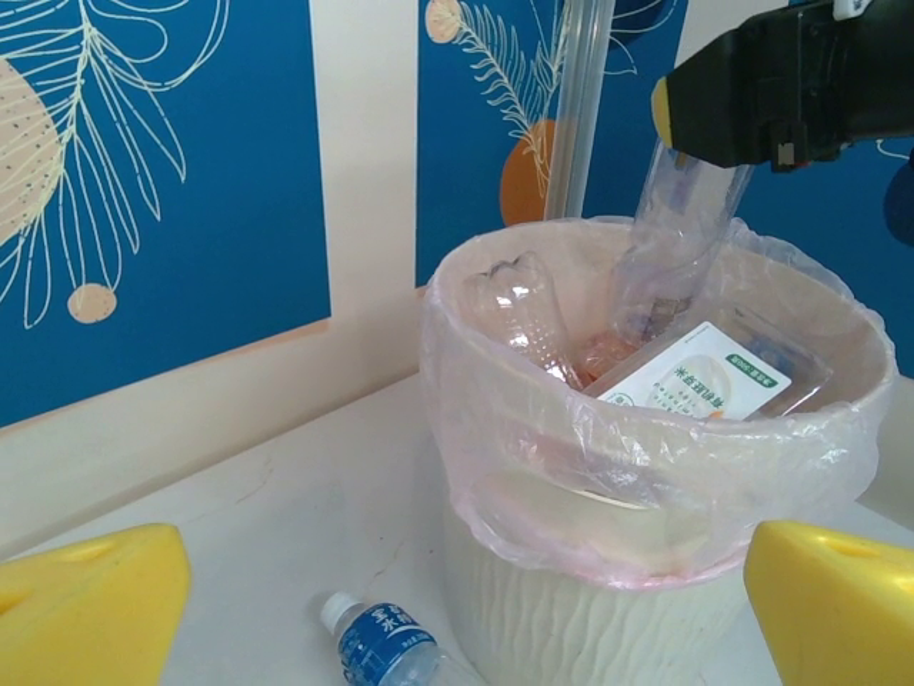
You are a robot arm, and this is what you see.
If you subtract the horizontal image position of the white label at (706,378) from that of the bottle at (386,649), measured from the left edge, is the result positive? No.
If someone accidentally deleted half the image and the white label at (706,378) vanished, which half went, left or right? Right.
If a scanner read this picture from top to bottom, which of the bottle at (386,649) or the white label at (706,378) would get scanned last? The bottle.
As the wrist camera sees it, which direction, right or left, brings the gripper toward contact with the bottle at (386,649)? Left.
